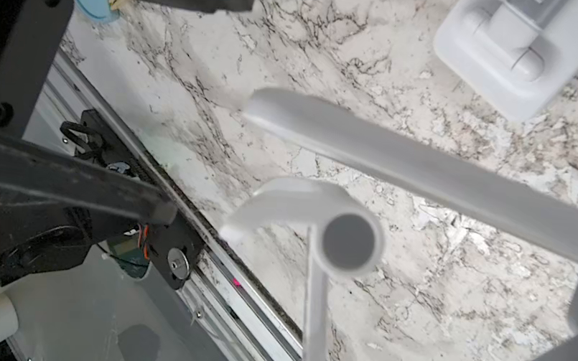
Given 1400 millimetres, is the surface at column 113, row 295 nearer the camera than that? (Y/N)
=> Y
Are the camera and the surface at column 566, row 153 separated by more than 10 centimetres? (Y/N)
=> Y
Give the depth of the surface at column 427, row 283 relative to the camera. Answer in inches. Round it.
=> 12 inches or so.
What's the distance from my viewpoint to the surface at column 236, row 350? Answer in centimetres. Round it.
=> 45 centimetres.
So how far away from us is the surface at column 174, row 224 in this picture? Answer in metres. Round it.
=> That's 0.46 metres.
